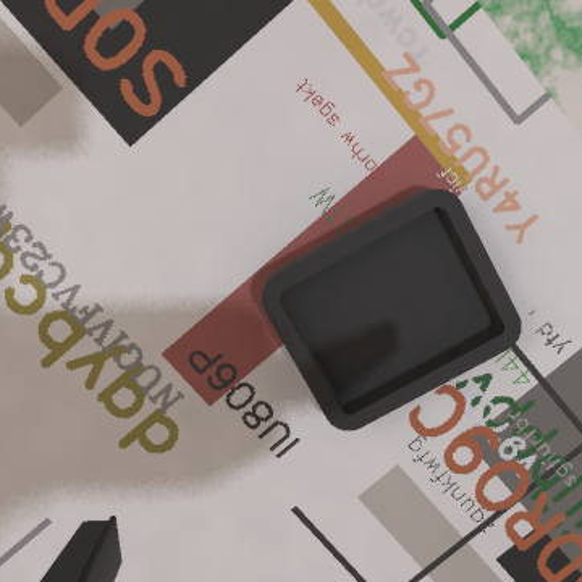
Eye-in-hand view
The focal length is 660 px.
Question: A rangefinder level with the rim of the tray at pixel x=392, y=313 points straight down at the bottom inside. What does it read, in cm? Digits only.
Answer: 1.1

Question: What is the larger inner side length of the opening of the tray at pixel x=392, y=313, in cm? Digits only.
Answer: 7.1

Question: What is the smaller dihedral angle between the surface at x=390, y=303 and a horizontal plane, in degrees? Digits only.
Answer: 0

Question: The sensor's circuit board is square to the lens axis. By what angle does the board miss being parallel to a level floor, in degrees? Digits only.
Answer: 9

